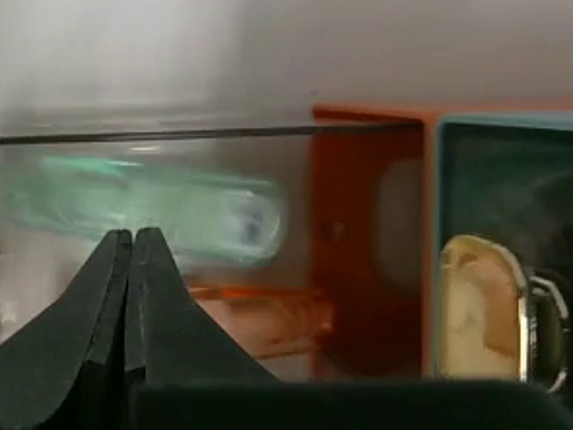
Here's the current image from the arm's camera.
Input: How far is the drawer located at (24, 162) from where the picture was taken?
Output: Approximately 0.225 m.
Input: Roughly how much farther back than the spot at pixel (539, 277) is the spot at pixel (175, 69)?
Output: Approximately 0.082 m.
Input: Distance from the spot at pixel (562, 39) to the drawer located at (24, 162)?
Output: Approximately 0.195 m.
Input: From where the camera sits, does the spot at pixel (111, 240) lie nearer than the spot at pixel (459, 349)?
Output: Yes.
